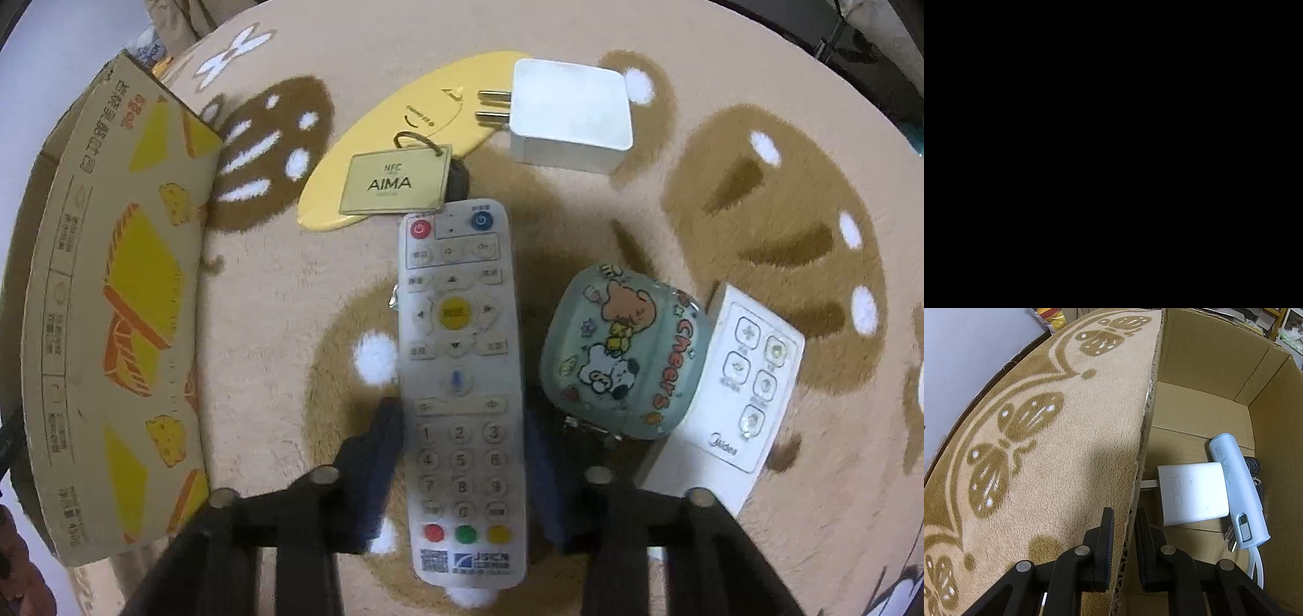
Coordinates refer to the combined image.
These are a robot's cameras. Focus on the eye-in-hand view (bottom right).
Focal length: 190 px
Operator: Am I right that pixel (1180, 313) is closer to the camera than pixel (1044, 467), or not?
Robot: yes
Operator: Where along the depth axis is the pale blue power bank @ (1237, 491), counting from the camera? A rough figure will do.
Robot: The pale blue power bank @ (1237, 491) sits 0.14 metres from the camera.
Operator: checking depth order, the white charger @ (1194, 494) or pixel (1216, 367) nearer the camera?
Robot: Of the white charger @ (1194, 494) and pixel (1216, 367), the shallower in depth is the white charger @ (1194, 494).
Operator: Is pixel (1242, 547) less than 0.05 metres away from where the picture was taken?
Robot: no
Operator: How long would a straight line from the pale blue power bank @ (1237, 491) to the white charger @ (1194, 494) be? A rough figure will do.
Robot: The Euclidean distance from the pale blue power bank @ (1237, 491) to the white charger @ (1194, 494) measures 0.04 metres.
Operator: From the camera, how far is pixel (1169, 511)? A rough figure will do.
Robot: The distance between the lens and pixel (1169, 511) is 0.14 metres.
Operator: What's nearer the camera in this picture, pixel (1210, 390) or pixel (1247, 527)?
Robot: Comparing how far pixel (1210, 390) and pixel (1247, 527) are from the camera, the nearer is pixel (1247, 527).
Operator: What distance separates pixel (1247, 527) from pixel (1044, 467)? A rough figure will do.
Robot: As the crow flies, pixel (1247, 527) to pixel (1044, 467) is 0.21 metres.
